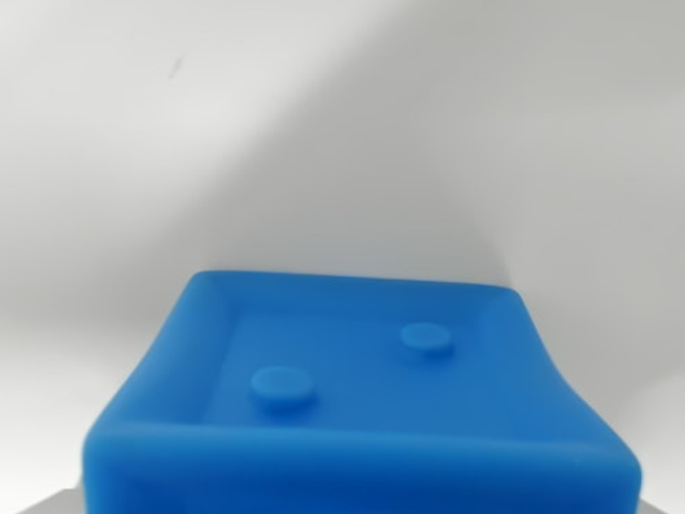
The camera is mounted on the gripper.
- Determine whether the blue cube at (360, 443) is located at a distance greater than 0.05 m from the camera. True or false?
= True
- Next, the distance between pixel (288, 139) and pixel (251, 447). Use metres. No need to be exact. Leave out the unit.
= 0.05
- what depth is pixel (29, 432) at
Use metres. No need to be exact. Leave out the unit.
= 0.12
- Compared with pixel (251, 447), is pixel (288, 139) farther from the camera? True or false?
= True
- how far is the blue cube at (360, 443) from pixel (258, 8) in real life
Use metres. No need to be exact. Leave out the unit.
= 0.06
